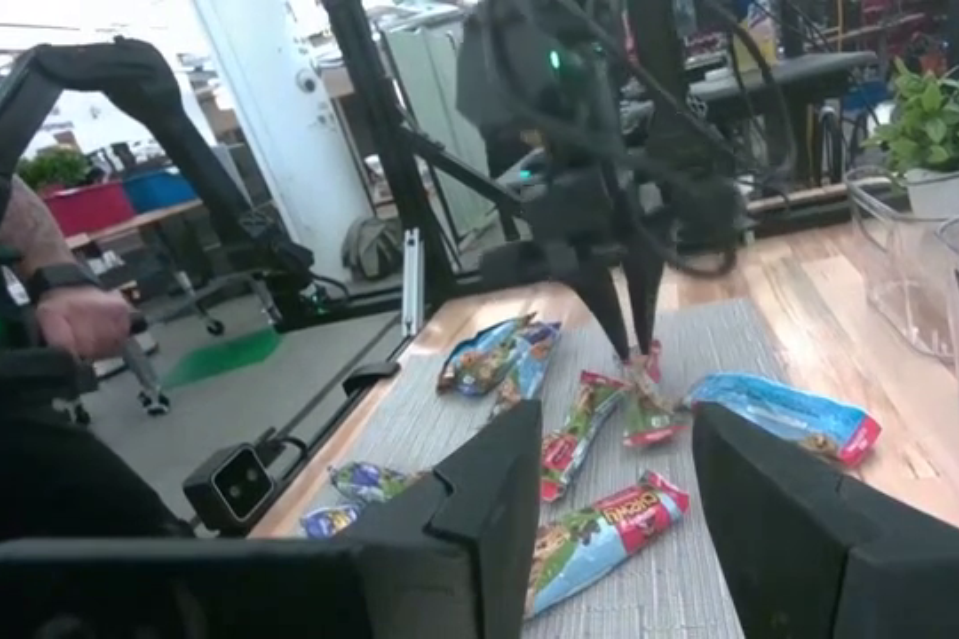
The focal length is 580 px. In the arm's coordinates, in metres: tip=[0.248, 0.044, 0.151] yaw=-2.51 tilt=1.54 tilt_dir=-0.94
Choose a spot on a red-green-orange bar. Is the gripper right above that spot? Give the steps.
Red-green-orange bar: pixel (643, 384)
Going straight down, the gripper lands: below the picture
Offset right in the picture ≈ 0.016 m
Offset up in the picture ≈ 0.277 m
Picture right, in the arm's axes = (cos(yaw), sin(yaw)) = (cos(-2.51), sin(-2.51)) = (-0.807, -0.590)
Picture up, in the arm's axes = (-sin(yaw), cos(yaw)) = (0.590, -0.807)
Move = offset right * picture right + offset up * picture up = 0.016 * (-0.807, -0.590) + 0.277 * (0.590, -0.807) = (0.151, -0.233) m
Goal = tip + move = (0.248, 0.044) + (0.151, -0.233) = (0.399, -0.189) m
Distance to move = sqrt(0.151^2 + (-0.233)^2) = 0.278 m
Lined up (within 0.02 m)? 0.278 >= 0.02, so no
